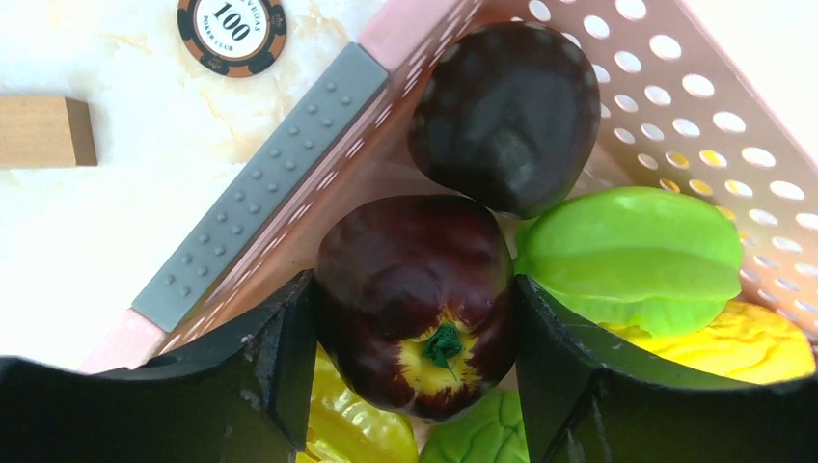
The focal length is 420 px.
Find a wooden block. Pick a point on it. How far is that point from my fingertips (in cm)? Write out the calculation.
Where the fingertips would meet: pixel (415, 285), depth ≈ 14.9 cm
Wooden block: pixel (42, 130), depth ≈ 14.7 cm
Forward = object depth - fingertip depth = 14.7 - 14.9 = -0.2 cm
Right of the fingertips ≈ -13.3 cm
Down from the fingertips ≈ -5.5 cm
Total distance = sqrt(forward^2 + right^2 + down^2) = sqrt((-0.2)^2 + (-13.3)^2 + (-5.5)^2) = 14.4 cm
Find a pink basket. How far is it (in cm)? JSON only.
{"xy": [695, 106], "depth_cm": 12.2}
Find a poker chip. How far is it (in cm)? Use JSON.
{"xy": [231, 29], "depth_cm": 15.8}
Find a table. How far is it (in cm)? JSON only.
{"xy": [115, 223], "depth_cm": 16.8}
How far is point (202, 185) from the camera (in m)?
0.169
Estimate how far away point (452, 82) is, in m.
0.123
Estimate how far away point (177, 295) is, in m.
0.095
